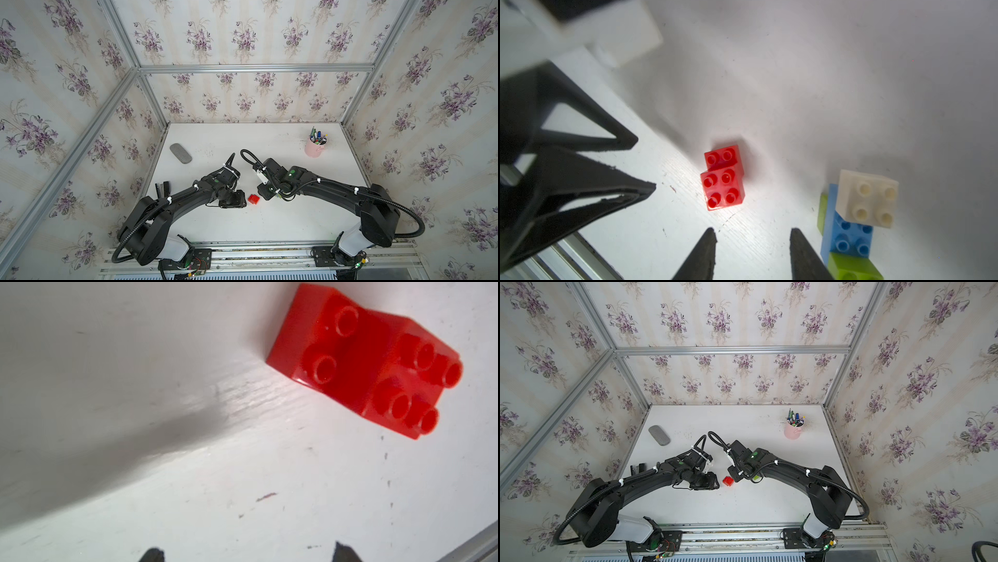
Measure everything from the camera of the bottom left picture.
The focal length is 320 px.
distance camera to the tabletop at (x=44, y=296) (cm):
8.8
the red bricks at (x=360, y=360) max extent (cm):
6.1
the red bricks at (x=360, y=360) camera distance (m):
0.107
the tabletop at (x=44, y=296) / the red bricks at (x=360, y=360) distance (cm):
9.5
